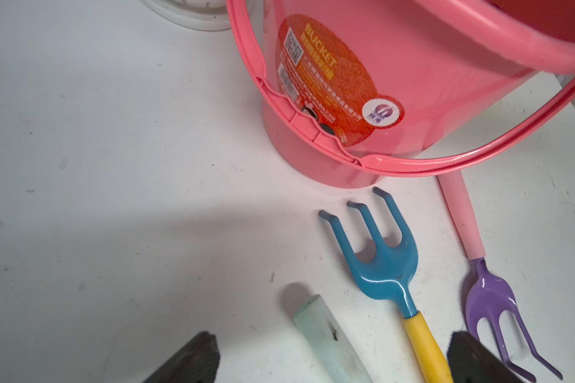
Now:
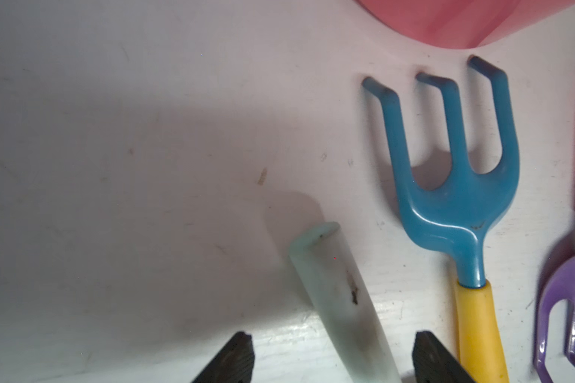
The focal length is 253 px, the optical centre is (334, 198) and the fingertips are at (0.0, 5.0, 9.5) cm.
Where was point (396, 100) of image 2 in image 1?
[337, 219]
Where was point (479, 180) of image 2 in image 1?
[394, 250]
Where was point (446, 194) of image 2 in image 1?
[376, 262]
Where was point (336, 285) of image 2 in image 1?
[322, 330]
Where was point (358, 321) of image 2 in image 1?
[339, 351]
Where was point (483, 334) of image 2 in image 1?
[427, 347]
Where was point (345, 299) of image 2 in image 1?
[329, 338]
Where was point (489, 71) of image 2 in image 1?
[381, 194]
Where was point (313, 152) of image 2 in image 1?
[299, 256]
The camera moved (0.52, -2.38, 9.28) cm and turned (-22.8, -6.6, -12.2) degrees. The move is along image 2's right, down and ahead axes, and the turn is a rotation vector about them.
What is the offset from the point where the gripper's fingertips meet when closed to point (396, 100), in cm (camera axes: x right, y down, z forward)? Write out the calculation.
Same point in image 1: (337, 219)
Lens distortion: small
Without the rotation = (337, 219) rotated by (22.8, 6.6, 12.2) degrees = (374, 119)
Disparity in x = 374 − 396 = -22 px
Pixels from centre = 374 − 334 = 40 px
Depth = (focal length × move right − pixels from centre × move ahead) / disparity = (253 × 0.52 − 40 × 9.28) / (-22) = (131.56 − 371.2) / (-22) = -239.64 / (-22) = 10.9 cm
Right of the camera ≈ 2.7 cm
Down from the camera ≈ -4.0 cm
Offset = (right, down, depth) − fingertips = (2.7, -4.0, 10.9) − (0.0, 5.0, 9.5) = (2.7, -9.0, 1.4) cm
Between the fingers? no
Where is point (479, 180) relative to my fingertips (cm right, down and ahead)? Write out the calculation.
Same point in image 1: (394, 250)
Lens distortion: small
Without the rotation = (394, 250) rotated by (22.8, 6.6, 12.2) degrees = (423, 164)
Disparity in x = 423 − 479 = -56 px
Pixels from centre = 423 − 334 = 89 px
Depth = (focal length × move right − pixels from centre × move ahead) / disparity = (253 × 0.52 − 89 × 9.28) / (-56) = (131.56 − 825.92) / (-56) = -694.36 / (-56) = 12.4 cm
Right of the camera = (x − centre x) × depth / focal length = (479 − 334) × 12.4 / 253 = 7.1 cm
Down from the camera = (y − centre y) × depth / focal length = (180 − 198) × 12.4 / 253 = -0.9 cm
Offset = (right, down, depth) − fingertips = (7.1, -0.9, 12.4) − (0.0, 5.0, 9.5) = (7.1, -5.9, 2.9) cm
Between the fingers? no
